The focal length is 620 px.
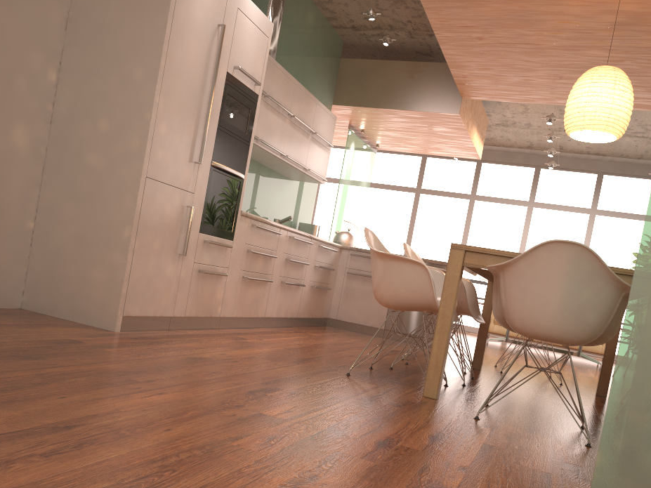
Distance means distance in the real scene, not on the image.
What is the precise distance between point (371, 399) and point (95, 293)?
5.78 feet

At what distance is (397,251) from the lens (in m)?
11.8

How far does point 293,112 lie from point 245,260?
180cm

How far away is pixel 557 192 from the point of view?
36.0 feet

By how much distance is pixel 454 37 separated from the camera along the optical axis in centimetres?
565

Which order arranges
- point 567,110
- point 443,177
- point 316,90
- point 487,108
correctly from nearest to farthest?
point 567,110 < point 316,90 < point 487,108 < point 443,177

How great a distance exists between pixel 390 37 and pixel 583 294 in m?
4.39

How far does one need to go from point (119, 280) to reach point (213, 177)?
1.06 meters

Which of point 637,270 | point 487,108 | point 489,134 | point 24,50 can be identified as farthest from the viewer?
point 489,134

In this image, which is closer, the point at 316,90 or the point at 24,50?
the point at 24,50

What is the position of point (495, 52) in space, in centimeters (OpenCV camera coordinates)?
(153, -172, 580)

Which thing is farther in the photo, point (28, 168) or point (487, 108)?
point (487, 108)

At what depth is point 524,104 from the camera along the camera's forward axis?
8.94 metres

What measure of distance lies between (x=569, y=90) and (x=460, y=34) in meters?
1.56

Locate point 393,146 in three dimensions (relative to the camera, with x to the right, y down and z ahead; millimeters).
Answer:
(1010, -1437, 9392)

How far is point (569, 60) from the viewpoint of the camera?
5.68 m

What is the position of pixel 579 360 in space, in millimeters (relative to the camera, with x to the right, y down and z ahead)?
(3653, 1680, 8865)

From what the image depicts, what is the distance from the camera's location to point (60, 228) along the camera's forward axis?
3.70 m

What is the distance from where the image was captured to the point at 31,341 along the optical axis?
8.98 feet

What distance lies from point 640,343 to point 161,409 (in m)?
1.43

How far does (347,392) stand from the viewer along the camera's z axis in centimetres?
289

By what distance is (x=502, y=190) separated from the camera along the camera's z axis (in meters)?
11.3
